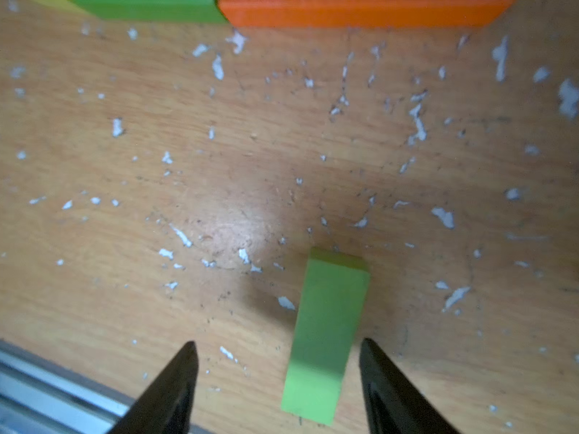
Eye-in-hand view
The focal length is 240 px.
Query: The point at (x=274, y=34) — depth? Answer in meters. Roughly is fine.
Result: 0.09 meters
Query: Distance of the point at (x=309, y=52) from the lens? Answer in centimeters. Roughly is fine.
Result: 9 centimeters
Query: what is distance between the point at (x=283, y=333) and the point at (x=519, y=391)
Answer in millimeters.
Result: 102 millimeters
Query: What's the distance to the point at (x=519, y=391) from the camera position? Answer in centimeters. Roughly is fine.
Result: 11 centimeters
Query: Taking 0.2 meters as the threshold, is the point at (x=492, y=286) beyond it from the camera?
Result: No
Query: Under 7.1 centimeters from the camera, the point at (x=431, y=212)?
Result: No
